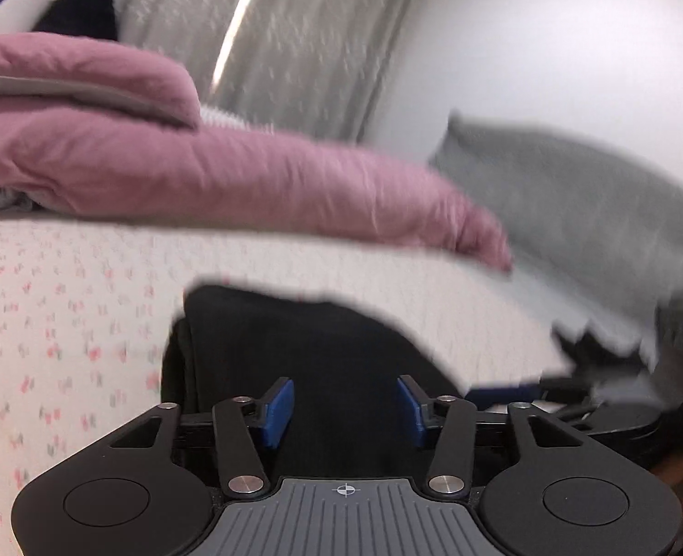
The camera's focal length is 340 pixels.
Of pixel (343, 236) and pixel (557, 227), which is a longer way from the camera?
Pixel (557, 227).
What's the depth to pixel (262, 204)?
0.598 m.
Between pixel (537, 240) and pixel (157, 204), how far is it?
1.263 m.
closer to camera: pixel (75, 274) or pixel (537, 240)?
Pixel (75, 274).
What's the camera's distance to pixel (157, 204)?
0.490 m.
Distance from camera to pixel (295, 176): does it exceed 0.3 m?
Yes.
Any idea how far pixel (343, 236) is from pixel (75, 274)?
0.544 m.
